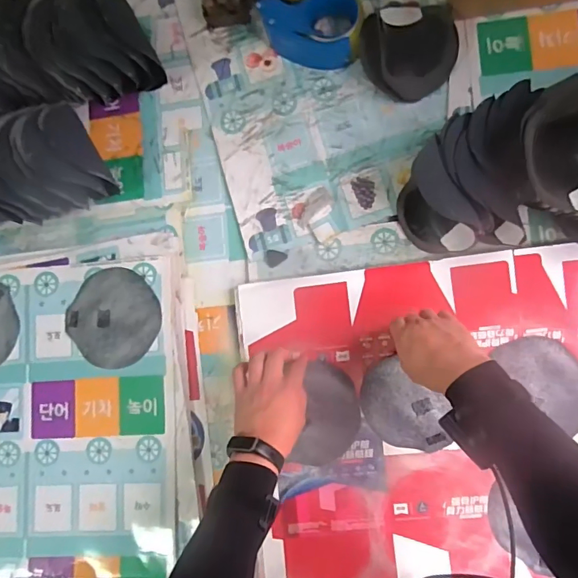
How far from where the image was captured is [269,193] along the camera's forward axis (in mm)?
707

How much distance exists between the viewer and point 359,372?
61.9 cm

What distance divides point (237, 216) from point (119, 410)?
348 millimetres

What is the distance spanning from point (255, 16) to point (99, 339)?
0.54 metres

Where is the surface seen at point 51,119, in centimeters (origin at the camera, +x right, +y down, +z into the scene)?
(-34.6, -24.6, 72.1)

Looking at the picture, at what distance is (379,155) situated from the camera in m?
0.68

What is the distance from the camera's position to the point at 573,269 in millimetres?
572

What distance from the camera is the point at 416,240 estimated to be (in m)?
0.64

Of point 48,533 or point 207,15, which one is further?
point 207,15

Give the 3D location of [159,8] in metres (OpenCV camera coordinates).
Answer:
(-0.212, -0.467, 0.817)

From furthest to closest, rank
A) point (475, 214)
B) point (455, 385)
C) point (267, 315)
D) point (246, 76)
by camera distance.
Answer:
1. point (246, 76)
2. point (267, 315)
3. point (475, 214)
4. point (455, 385)

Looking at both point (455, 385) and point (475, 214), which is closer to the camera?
point (455, 385)

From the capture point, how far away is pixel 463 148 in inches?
21.88

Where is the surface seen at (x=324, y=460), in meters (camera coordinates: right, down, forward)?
(0.052, 0.247, 0.616)

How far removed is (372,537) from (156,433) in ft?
1.15

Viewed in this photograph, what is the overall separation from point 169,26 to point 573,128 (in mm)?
660

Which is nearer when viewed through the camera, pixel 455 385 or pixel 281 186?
pixel 455 385

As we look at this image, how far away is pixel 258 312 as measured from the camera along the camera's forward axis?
2.180ft

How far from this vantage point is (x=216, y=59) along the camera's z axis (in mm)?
779

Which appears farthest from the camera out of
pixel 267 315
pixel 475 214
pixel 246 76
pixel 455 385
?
pixel 246 76

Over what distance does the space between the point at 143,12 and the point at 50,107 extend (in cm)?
24.0

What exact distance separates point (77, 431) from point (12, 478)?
0.419 ft

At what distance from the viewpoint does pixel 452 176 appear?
555 millimetres
